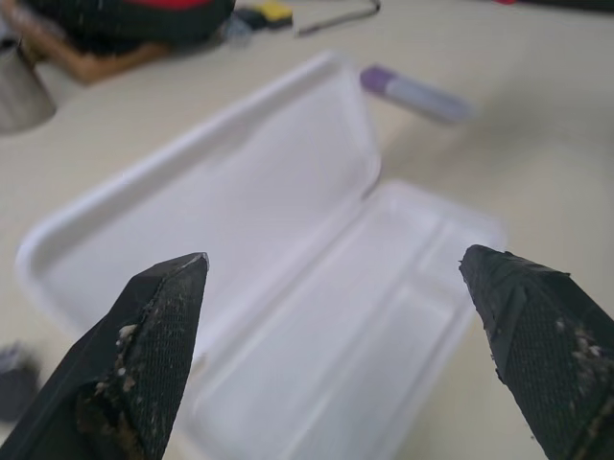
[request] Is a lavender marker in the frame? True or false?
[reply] True
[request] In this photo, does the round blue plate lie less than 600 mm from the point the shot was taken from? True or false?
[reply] I can't see the round blue plate here.
